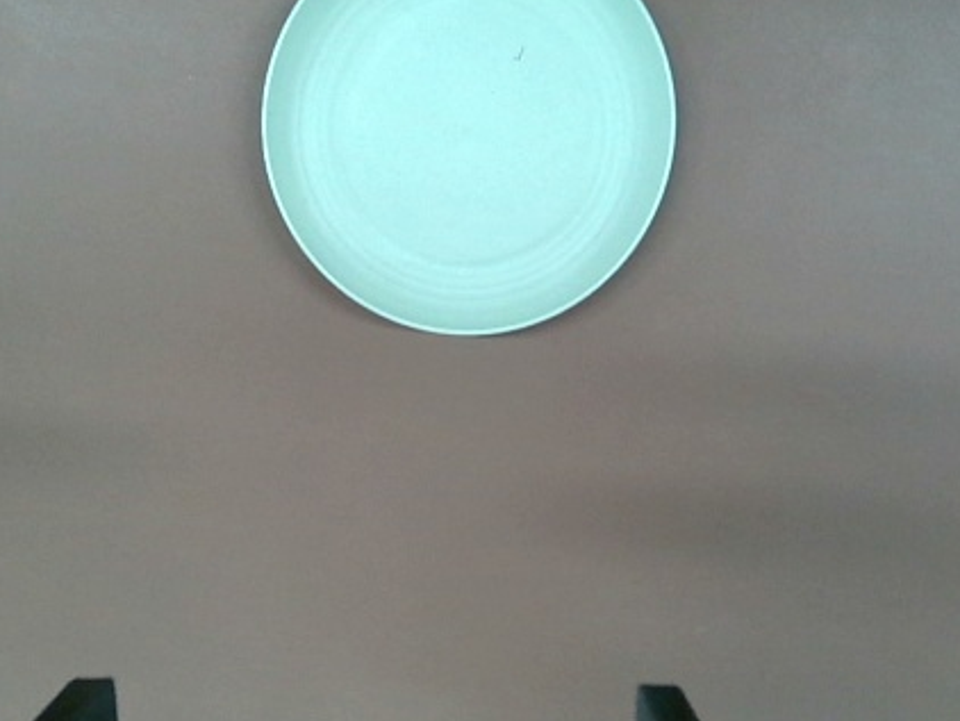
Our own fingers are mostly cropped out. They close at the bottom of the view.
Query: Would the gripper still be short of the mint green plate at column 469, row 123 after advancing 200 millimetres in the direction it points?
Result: yes
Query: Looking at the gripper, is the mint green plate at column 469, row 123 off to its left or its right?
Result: right
